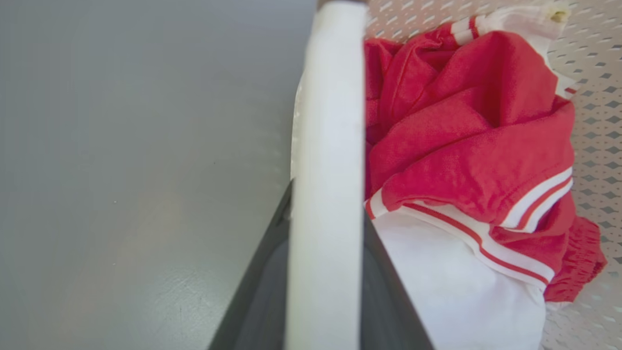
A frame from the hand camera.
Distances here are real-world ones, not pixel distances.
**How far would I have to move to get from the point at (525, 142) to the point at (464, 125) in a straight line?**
Somewhere around 1.2 inches.

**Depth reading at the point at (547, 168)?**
Looks like 5.3 inches.

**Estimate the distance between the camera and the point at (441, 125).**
5.5 inches from the camera.

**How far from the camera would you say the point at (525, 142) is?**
The depth is 5.3 inches.

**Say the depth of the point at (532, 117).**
5.8 inches from the camera.

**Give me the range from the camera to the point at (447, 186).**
It's roughly 5.4 inches from the lens.

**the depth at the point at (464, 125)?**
About 5.5 inches.

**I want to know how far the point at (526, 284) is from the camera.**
Around 6.3 inches.

